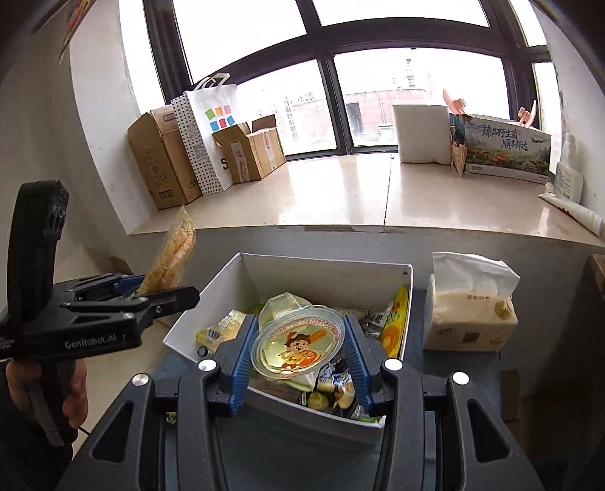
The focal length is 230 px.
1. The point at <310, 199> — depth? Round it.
Depth: 50 centimeters.
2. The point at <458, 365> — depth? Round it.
Depth: 25 centimeters.
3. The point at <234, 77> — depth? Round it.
Depth: 73 centimeters.
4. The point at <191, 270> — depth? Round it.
Depth: 67 centimeters.
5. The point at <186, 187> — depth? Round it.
Depth: 75 centimeters.
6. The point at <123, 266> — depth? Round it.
Depth: 99 centimeters.
